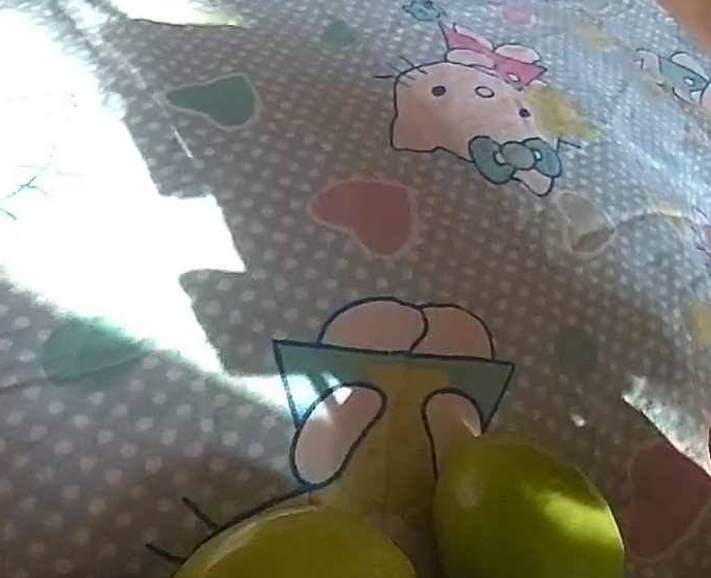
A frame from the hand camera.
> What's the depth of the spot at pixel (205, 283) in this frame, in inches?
6.0 inches
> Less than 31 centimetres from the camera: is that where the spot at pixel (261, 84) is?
Yes
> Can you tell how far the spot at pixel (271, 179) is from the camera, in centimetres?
18.1 centimetres
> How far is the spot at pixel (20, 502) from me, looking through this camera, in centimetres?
10.5 centimetres
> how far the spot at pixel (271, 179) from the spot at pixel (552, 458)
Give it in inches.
4.2 inches
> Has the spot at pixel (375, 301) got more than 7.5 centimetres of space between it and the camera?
Yes
